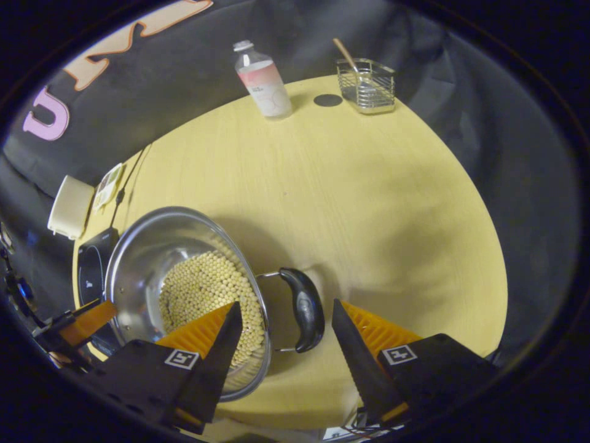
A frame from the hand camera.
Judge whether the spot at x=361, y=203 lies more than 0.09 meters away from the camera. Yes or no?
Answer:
yes
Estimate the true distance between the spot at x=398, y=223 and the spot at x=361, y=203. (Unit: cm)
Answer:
around 5.4 centimeters
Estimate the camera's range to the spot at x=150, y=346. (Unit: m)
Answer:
around 0.058 meters
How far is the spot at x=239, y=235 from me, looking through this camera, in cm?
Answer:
around 25.7 centimeters
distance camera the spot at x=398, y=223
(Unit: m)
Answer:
around 0.214 meters
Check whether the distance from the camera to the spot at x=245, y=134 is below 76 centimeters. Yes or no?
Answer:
yes
